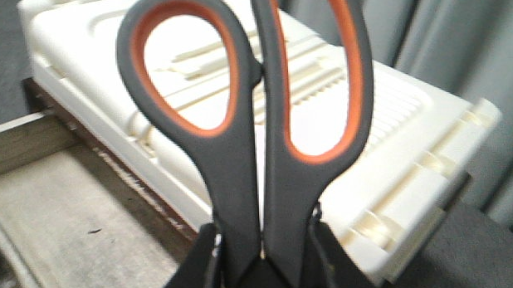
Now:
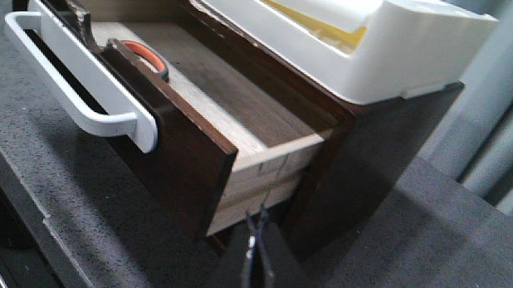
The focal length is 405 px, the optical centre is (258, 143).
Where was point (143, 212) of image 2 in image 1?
out of view
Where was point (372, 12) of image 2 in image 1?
hidden
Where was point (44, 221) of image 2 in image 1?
out of view
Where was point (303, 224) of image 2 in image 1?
out of view
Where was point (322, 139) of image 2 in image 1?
out of view
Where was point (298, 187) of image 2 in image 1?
out of view
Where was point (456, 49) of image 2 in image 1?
[456, 180]
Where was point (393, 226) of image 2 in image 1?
out of view
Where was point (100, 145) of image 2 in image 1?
hidden
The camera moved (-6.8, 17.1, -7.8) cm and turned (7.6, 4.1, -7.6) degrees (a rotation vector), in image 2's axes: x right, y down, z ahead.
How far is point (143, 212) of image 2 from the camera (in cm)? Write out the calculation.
Match in image 1: out of view, so can't triangulate
Depth ≈ 43.0 cm
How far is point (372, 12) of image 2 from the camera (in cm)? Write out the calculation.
Match in image 1: hidden, so can't triangulate
Depth ≈ 27.1 cm
